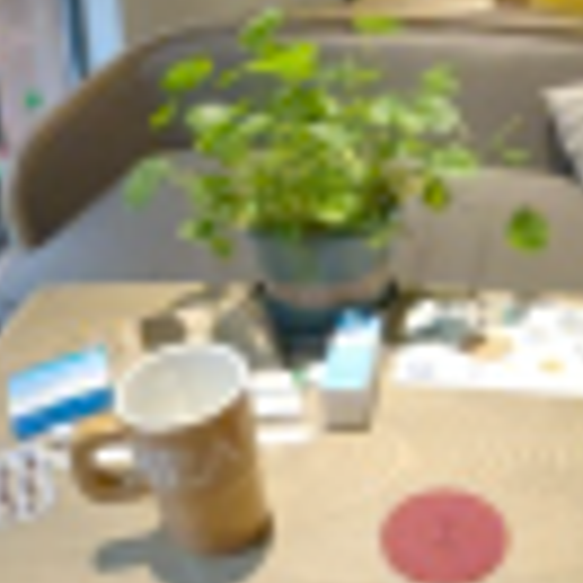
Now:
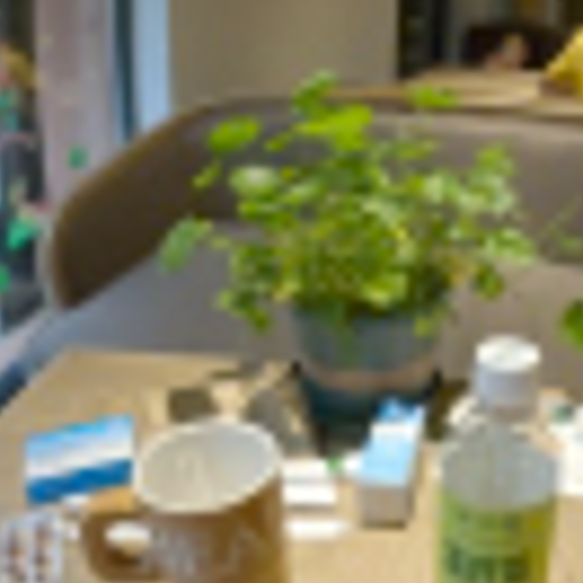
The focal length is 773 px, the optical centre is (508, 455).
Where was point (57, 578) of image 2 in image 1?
[48, 504]
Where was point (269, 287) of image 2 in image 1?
[229, 214]
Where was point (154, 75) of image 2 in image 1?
[104, 11]
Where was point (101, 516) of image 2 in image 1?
[86, 443]
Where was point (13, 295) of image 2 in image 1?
out of view
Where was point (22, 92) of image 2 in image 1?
out of view
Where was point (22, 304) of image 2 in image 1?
out of view
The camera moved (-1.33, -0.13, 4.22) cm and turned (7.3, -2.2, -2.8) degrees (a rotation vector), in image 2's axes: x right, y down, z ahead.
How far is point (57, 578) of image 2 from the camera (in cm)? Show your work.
Match in image 1: (48, 504)
Lens distortion: too large to triangulate
Estimated depth ≈ 50.0 cm
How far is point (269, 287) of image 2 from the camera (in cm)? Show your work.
Match in image 1: (229, 214)
Lens distortion: too large to triangulate
Estimated depth ≈ 60.8 cm
